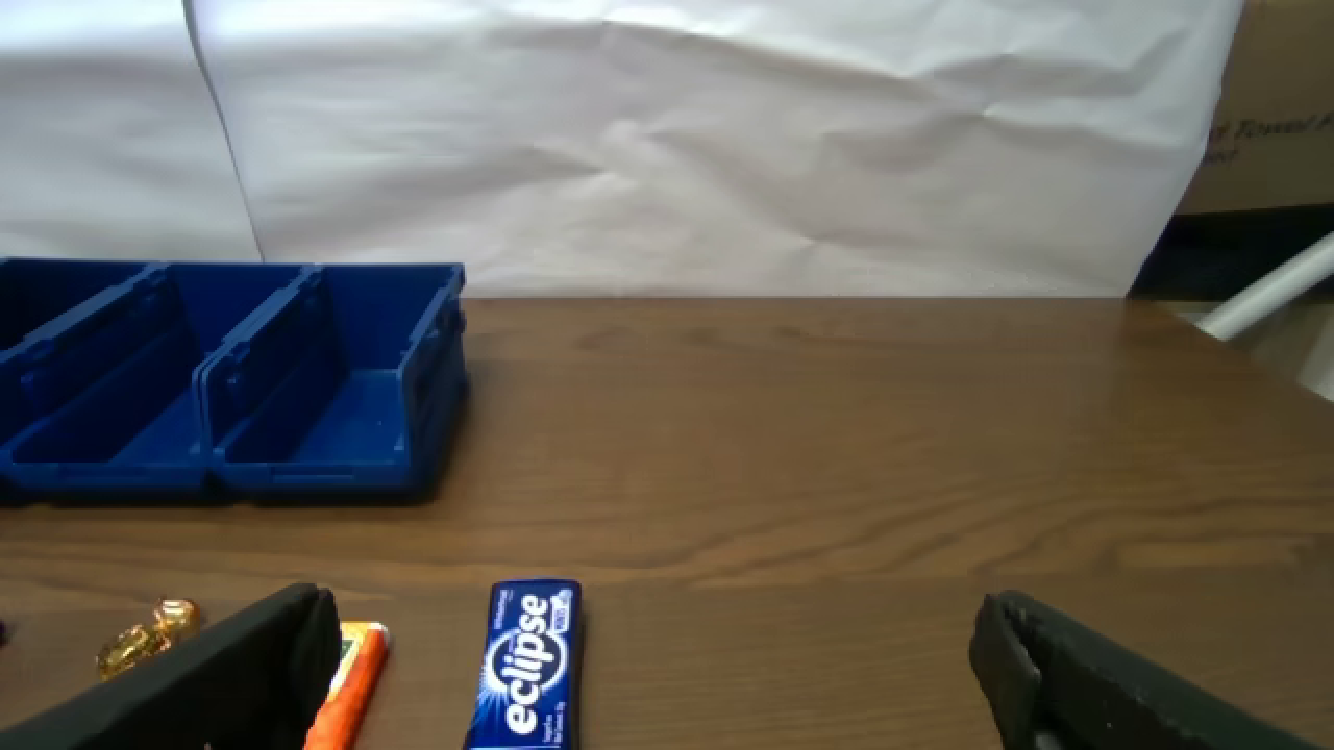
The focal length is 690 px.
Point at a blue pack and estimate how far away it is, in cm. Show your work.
Location: (522, 665)
Opposite edges: (482, 664), (578, 664)
Apparent span = 578 - 482 = 96 px
Physical span ≈ 3.6 cm
Depth = focal length * physical span / apparent span = 690 * 3.6 / 96 = 25.9 cm
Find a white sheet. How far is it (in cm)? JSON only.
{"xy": [688, 144], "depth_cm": 55.1}
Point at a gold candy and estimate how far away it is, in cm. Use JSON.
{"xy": [144, 638], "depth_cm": 27.6}
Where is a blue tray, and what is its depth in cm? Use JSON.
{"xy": [334, 386], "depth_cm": 45.6}
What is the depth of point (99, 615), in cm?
29.9
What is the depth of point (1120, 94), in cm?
55.8
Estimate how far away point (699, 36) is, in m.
0.510
